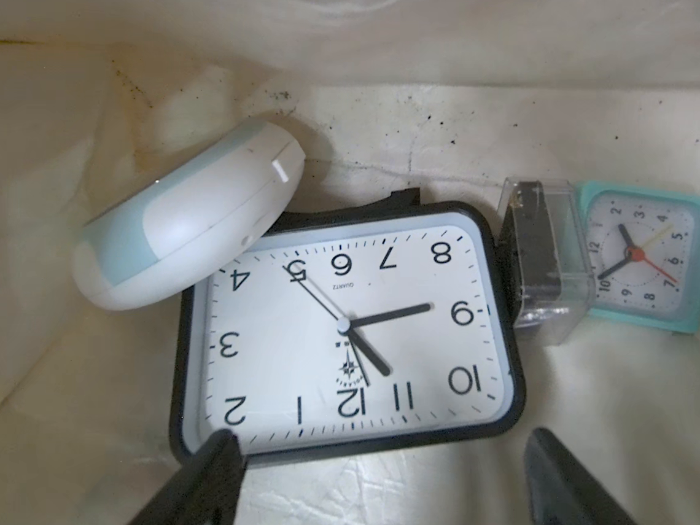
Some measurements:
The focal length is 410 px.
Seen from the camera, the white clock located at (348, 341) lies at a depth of 19 centimeters.
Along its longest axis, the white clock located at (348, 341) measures 15 centimeters.
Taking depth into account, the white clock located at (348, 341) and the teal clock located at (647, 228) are 16 centimeters apart.
